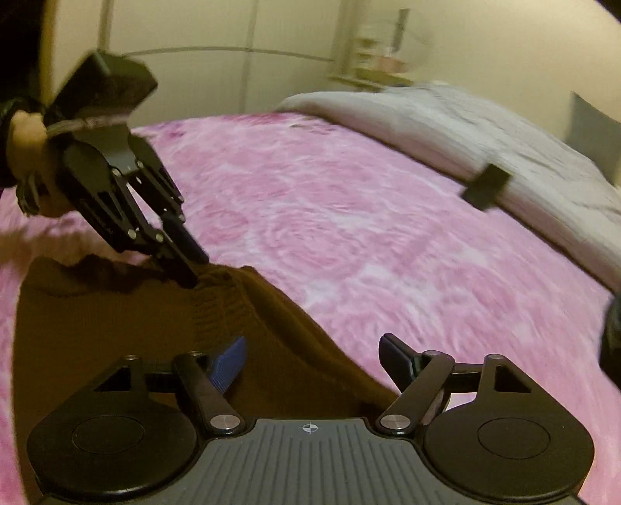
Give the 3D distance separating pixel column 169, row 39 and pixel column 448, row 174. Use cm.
138.7 cm
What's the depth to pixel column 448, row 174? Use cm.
68.0 cm
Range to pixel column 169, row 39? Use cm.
94.9 cm
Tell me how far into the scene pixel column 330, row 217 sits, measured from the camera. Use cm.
40.0 cm
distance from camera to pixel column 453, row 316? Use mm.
297 mm
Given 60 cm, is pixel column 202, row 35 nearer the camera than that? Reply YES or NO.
NO
